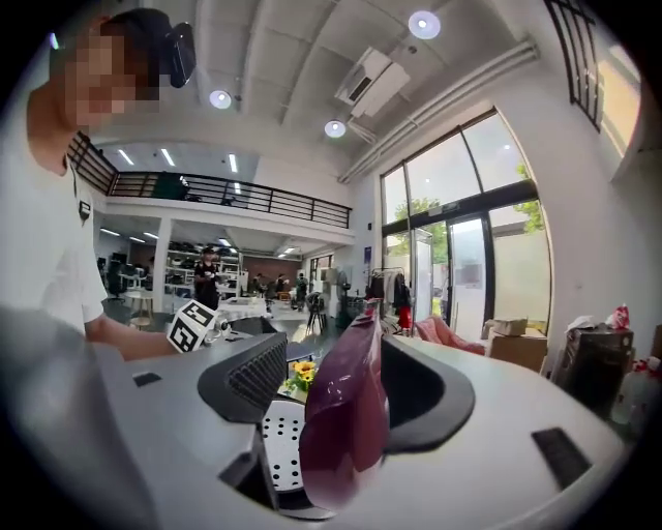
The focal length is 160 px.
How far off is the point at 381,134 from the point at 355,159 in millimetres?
1354

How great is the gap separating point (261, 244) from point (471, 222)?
677.3 centimetres

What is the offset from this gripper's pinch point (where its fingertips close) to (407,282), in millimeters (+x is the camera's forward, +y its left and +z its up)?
(3265, -1748, -450)

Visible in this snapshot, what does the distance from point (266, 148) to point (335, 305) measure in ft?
18.13

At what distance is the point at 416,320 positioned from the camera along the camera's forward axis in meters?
3.13

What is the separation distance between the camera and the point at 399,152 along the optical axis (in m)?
3.42

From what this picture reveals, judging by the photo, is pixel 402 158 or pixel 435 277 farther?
pixel 402 158

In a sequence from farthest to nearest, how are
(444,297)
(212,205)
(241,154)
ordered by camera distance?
(241,154) → (212,205) → (444,297)

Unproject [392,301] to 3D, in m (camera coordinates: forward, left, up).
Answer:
(2.978, -1.236, -0.837)

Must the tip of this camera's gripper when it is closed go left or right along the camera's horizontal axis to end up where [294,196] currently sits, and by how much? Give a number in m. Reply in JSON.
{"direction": "left", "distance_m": 1.102}

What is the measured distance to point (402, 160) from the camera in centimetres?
365.8

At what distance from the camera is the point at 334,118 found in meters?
3.75

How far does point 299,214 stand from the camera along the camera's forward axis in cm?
453.5

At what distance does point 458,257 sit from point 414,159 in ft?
9.00

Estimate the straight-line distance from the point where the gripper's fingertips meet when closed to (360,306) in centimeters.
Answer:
316.5

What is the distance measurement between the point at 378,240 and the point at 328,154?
361.8cm

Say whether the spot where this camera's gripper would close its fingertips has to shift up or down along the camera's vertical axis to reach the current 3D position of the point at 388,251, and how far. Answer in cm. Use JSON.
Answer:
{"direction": "up", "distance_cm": 29.8}

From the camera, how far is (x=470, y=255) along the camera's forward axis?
7.261 ft

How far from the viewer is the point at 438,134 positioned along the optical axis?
256.6 cm

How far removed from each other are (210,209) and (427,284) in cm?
552.4

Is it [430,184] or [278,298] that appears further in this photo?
[278,298]

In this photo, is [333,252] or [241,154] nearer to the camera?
[241,154]

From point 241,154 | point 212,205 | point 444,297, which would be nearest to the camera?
point 444,297

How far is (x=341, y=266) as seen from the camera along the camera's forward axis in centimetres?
534.2

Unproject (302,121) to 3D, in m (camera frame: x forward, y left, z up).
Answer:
(3.894, 0.880, 4.291)

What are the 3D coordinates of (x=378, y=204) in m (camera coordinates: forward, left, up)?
(4.307, -1.363, 1.613)

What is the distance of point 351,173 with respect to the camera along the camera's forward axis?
190.95 inches
